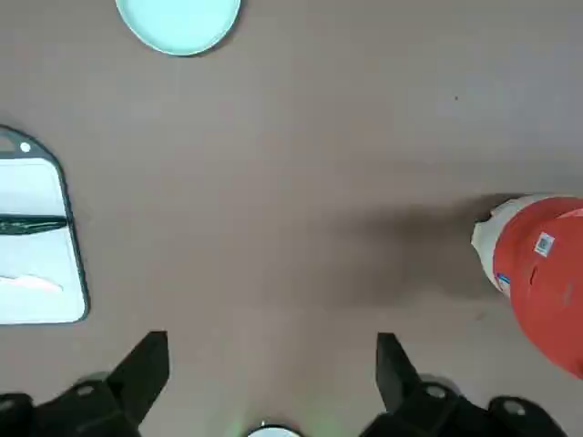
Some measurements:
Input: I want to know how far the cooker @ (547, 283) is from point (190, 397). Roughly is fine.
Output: 65 centimetres
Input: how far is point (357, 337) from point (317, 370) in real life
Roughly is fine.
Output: 10 centimetres
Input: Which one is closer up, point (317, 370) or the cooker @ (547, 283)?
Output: The cooker @ (547, 283)
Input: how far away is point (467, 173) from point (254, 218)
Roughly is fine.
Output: 37 centimetres
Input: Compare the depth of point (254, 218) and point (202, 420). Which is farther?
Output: Point (202, 420)
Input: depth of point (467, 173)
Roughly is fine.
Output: 59 centimetres
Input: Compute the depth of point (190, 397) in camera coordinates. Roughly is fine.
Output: 71 centimetres
